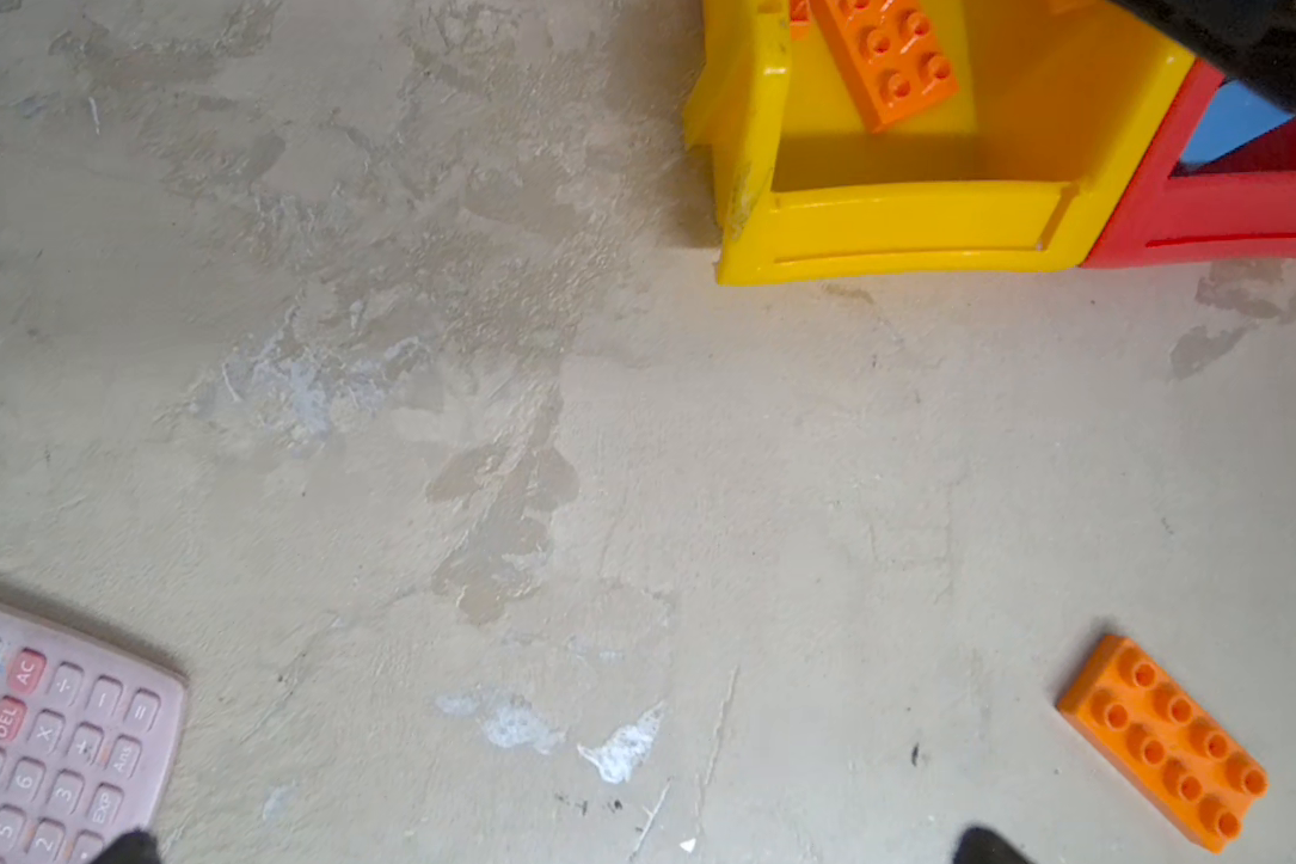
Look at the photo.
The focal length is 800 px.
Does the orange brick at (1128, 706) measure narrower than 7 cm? Yes
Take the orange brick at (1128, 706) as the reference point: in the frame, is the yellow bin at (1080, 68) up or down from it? up
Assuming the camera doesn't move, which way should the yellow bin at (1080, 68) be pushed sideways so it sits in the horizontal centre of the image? left
